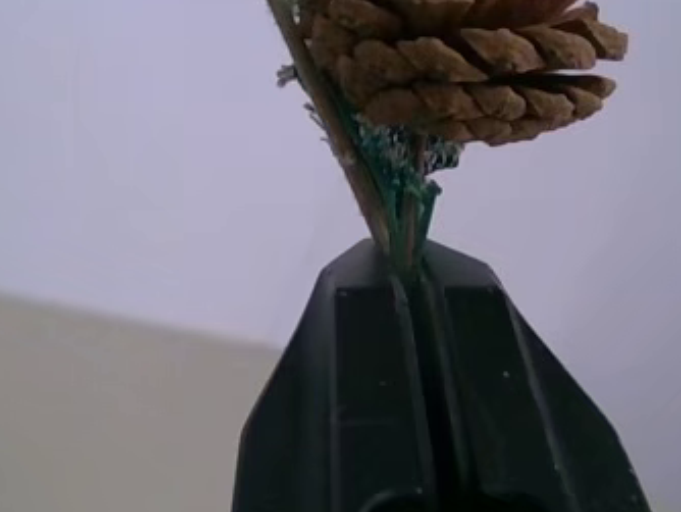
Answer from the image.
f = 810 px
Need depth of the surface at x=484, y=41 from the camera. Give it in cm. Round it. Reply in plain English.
I'd say 8 cm.
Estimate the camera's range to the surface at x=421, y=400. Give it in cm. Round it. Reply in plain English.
The surface at x=421, y=400 sits about 7 cm away.
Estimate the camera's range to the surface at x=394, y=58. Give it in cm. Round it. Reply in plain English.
I'd say 9 cm.
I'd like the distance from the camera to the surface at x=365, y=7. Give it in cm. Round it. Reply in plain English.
That's 9 cm.
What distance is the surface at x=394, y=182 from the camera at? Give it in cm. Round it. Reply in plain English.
Roughly 9 cm from the viewpoint.
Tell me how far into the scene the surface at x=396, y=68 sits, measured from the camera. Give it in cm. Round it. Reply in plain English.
About 9 cm.
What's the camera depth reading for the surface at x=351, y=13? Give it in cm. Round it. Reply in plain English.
Looks like 9 cm.
